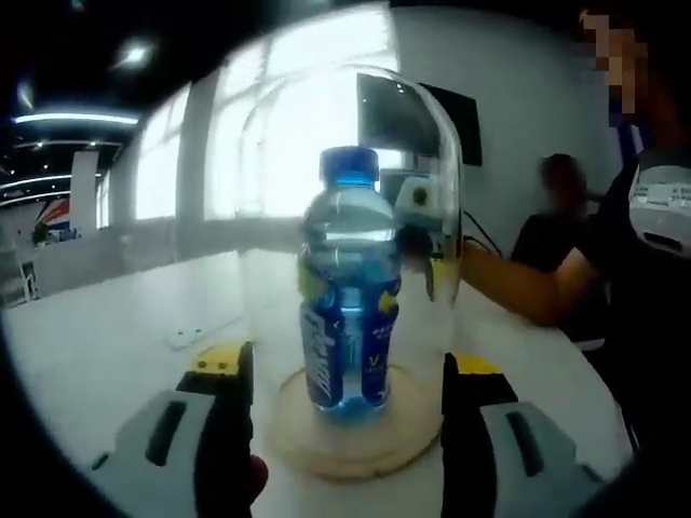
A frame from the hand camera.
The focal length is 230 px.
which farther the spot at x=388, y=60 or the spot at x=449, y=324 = spot at x=388, y=60
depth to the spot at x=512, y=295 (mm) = 324
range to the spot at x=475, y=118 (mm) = 893
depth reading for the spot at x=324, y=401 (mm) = 141
